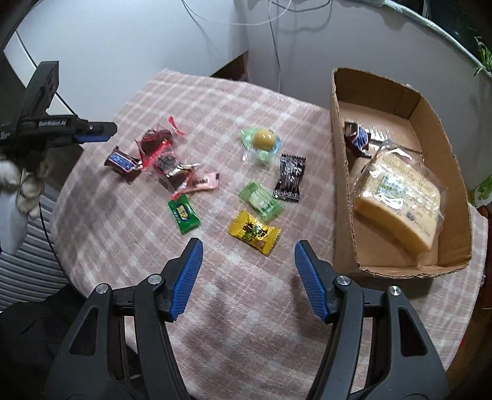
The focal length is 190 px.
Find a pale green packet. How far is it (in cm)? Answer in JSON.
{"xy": [261, 202], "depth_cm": 19.6}
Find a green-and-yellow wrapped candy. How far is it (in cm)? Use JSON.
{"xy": [261, 143], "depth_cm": 21.6}
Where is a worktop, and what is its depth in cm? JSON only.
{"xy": [215, 105], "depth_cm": 27.3}
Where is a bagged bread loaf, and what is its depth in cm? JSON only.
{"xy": [397, 197], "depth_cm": 14.0}
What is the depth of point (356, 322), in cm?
4.8
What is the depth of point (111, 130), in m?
0.179
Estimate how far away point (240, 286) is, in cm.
16.7
